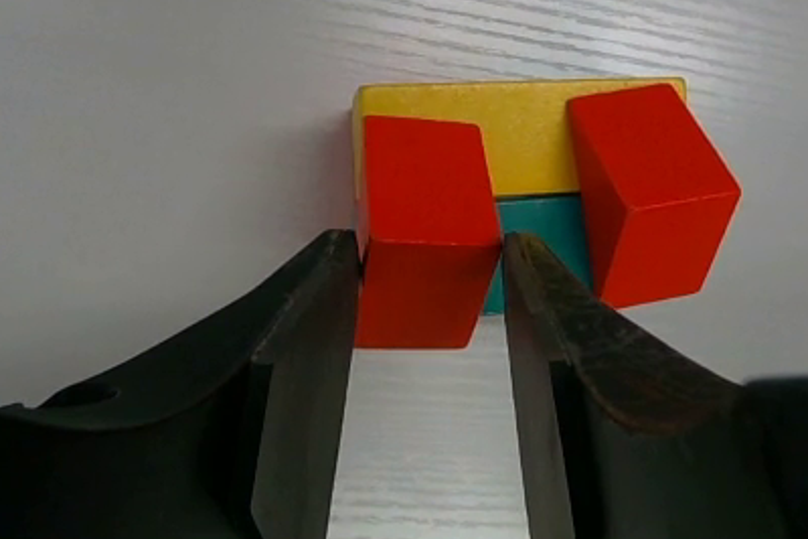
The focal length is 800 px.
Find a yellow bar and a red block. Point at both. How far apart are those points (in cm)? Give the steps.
Yellow bar: pixel (521, 118), depth ≈ 17.3 cm
Red block: pixel (661, 193), depth ≈ 15.6 cm
Gap across the image ≈ 3.1 cm
Depth gap = 17.3 - 15.6 = 1.7 cm
Total distance = √(gap across the image² + depth gap²) = √(3.1² + 1.7²) = 3.5 cm
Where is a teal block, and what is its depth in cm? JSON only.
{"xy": [553, 217], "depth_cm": 17.3}
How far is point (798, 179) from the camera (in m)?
0.241
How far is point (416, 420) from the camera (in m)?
0.215
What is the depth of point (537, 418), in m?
0.096
